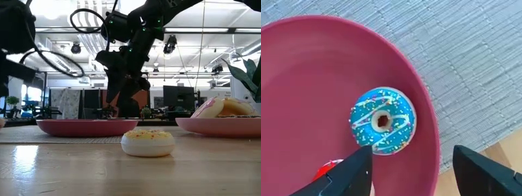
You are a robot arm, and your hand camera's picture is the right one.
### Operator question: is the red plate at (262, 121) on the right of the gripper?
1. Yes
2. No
2.

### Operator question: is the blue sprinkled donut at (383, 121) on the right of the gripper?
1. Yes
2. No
2.

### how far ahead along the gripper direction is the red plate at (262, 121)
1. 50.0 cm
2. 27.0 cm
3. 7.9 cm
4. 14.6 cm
3.

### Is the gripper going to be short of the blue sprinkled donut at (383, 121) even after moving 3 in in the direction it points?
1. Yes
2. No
2.

